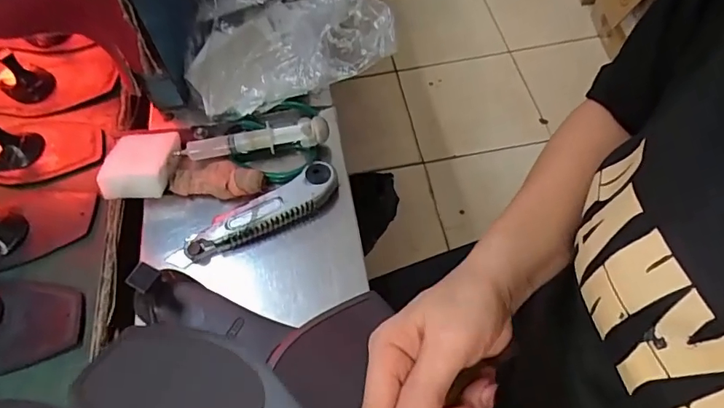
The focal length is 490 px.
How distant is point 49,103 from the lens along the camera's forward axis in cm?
58.6

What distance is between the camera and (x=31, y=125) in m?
0.564

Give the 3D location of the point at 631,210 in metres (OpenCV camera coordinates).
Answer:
(0.127, 0.003, 0.232)

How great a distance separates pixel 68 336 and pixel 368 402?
0.982 feet

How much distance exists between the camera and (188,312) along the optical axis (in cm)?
40.7

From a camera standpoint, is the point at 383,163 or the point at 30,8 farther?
the point at 383,163

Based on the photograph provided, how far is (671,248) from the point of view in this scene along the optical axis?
0.214m

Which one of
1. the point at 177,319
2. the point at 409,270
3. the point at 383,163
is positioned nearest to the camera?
the point at 177,319

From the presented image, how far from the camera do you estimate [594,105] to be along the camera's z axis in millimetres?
385

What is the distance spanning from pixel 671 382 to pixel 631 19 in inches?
63.97

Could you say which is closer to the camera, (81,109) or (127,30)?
(127,30)

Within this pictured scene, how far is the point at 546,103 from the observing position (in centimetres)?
168.3

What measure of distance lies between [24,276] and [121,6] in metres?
0.264

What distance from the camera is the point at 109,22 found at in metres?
0.433

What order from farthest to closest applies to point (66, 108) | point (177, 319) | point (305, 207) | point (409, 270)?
point (66, 108) → point (409, 270) → point (305, 207) → point (177, 319)

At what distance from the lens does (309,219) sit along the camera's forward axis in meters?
0.460

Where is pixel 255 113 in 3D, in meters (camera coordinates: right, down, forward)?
(-0.112, -0.095, 0.517)

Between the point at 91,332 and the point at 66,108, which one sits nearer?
the point at 91,332

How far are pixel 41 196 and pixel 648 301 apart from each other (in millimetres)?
551

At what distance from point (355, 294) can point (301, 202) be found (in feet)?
0.317

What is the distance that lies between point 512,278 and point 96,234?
396mm

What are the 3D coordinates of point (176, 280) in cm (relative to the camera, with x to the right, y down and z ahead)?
(-15.6, 6.4, 41.5)

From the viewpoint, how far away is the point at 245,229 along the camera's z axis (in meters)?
0.432
